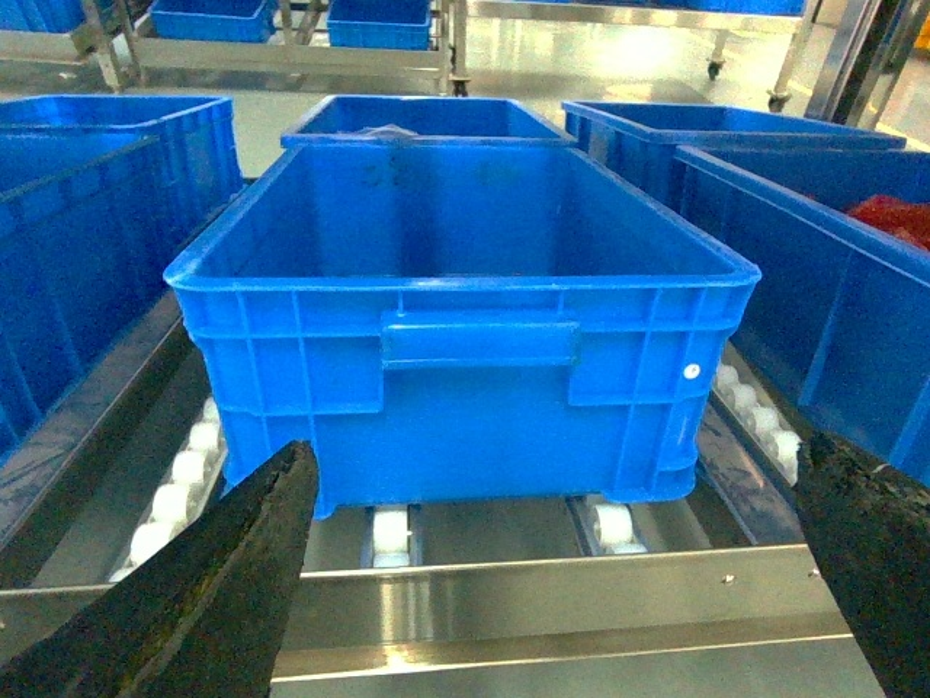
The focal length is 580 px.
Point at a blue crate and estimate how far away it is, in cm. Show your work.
Position in the image: (480, 323)
Endpoints: (192, 336), (742, 308)
Apparent size = sqrt((742 - 192)^2 + (336 - 308)^2) = 551 px
Actual size ≈ 30.0 cm
Distance from the camera = focal length * actual size / apparent size = 580 * 30.0 / 551 = 31.6 cm
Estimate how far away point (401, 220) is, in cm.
69.3
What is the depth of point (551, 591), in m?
0.343
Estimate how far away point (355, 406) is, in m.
0.328
